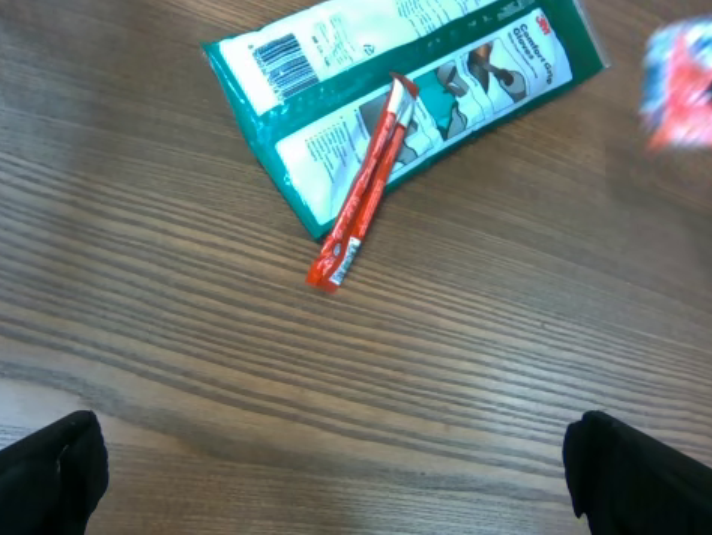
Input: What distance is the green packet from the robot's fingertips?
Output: roughly 346 millimetres
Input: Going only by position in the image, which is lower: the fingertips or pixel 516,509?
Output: pixel 516,509
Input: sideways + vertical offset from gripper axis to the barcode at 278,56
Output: 41 millimetres left, 56 millimetres up
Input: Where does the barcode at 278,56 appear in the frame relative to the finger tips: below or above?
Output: above
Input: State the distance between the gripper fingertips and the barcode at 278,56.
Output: roughly 276 millimetres
